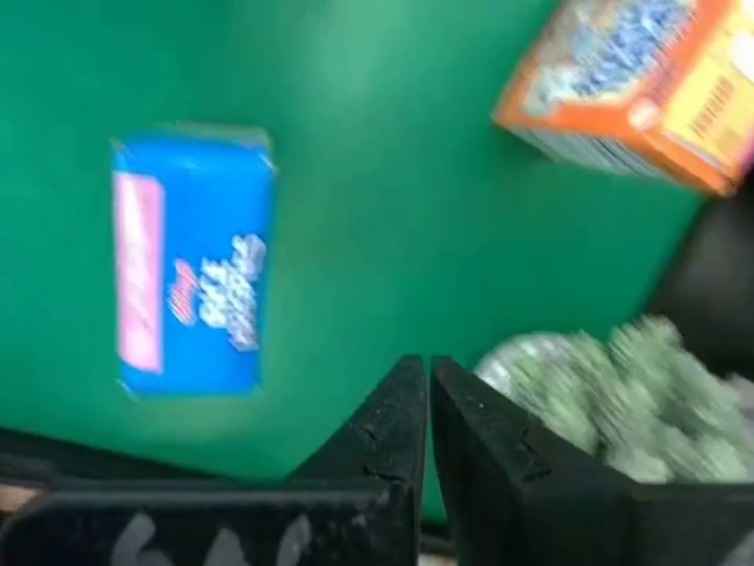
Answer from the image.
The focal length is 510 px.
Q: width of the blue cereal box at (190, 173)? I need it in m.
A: 0.038
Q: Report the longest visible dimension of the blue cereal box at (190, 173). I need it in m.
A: 0.074
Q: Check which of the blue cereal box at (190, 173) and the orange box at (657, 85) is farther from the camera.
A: orange box
